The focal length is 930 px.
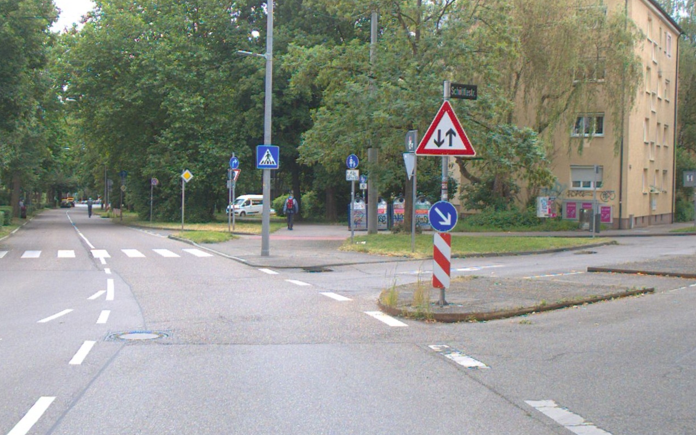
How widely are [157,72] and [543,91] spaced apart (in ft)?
79.2

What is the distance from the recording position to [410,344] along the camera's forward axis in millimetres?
10509

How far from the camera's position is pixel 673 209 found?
67731 mm

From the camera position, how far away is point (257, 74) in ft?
189

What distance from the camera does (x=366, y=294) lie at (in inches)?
628

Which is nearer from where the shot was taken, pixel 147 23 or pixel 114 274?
pixel 114 274

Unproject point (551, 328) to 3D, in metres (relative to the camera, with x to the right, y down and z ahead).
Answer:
(2.54, 1.33, 11.80)

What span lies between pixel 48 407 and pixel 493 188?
46.1 meters

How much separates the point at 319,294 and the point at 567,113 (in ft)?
134

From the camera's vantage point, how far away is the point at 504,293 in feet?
49.5

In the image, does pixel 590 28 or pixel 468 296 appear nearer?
pixel 468 296

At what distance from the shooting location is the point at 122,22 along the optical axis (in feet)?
195

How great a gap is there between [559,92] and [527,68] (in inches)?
92.7

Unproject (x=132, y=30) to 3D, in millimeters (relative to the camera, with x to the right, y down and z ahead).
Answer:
(-14070, -11651, 59628)

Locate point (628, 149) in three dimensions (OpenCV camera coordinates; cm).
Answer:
(1540, -356, 5189)

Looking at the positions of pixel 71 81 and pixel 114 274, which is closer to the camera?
pixel 114 274

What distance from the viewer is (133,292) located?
16197mm

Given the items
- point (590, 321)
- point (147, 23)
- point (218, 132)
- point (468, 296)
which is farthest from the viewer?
point (218, 132)

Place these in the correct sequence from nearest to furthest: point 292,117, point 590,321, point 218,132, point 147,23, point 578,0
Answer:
point 590,321, point 578,0, point 292,117, point 147,23, point 218,132

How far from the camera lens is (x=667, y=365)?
9.18 metres

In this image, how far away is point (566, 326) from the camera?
11898 mm

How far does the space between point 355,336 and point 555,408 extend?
4.06 m

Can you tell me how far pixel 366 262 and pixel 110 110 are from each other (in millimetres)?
40016
